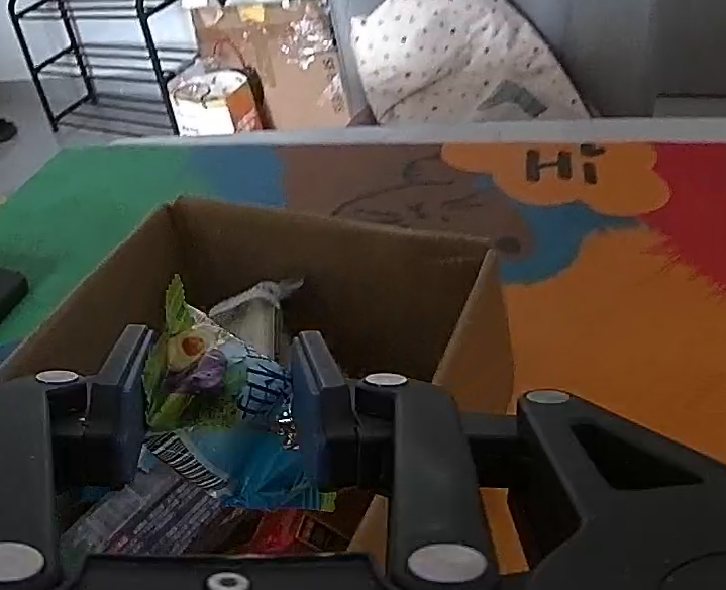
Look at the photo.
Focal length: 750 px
**What's the depth to the blue-and-green snack bag @ (207, 388)? Roughly is fine. Spell it out.**
One hundred twenty-eight millimetres

**Find the depth of the open box @ (470, 307). Roughly is fine. Spell it out.**
Two hundred fifty-eight millimetres

**How far does the camera sit from the point at (8, 70)? Roughly is fine. Spell it out.**
Two thousand five hundred twenty-six millimetres

**Please report the distance between the lens and the point at (47, 57). Roughly is fine. Spell it out.**
Two thousand three hundred eighty-eight millimetres

**Give me the depth of the point at (210, 474). Roughly is fine. Spell it out.**
One hundred twenty-seven millimetres

**From this vantage point, how far off is the point at (344, 0)? Roughly is fine. Spell it out.**
Nine hundred eighty-three millimetres

